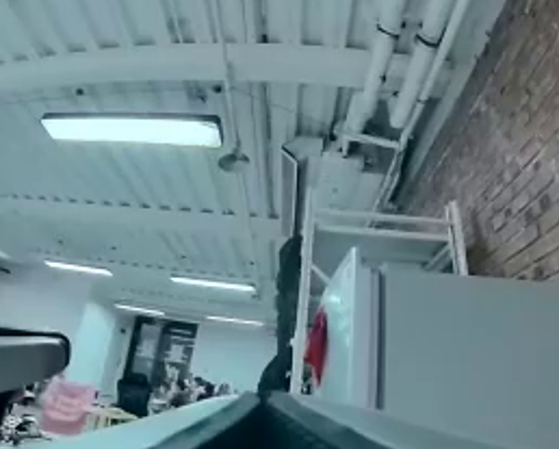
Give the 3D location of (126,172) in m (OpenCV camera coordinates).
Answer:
(-1.394, -0.482, 2.796)

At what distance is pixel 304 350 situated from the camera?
0.991 meters

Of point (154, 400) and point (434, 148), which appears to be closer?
point (434, 148)

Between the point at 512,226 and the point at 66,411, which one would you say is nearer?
the point at 512,226

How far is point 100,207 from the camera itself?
3303mm

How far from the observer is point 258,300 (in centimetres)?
415.2

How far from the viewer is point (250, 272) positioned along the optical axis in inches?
157.48

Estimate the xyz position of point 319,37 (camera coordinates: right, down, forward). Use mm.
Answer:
(219, -996, 1612)

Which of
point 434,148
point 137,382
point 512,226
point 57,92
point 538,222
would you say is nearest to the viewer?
point 538,222

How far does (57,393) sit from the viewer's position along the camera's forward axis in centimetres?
305.9

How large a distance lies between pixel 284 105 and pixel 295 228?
1.110 metres

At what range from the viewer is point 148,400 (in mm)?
3990

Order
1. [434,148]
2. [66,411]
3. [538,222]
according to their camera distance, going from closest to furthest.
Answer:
[538,222]
[434,148]
[66,411]

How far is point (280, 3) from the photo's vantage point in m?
1.461

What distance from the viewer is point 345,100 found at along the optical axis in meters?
1.960

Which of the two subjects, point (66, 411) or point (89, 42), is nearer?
point (89, 42)

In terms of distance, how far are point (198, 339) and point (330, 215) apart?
3985 mm

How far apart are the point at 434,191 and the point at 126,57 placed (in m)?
1.858

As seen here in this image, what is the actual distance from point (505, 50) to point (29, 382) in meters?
1.471

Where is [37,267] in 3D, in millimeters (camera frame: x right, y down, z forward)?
(-3481, 617, 4025)

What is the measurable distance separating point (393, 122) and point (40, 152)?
301.5 cm

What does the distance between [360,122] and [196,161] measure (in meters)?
1.440

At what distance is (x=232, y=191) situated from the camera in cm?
290.7
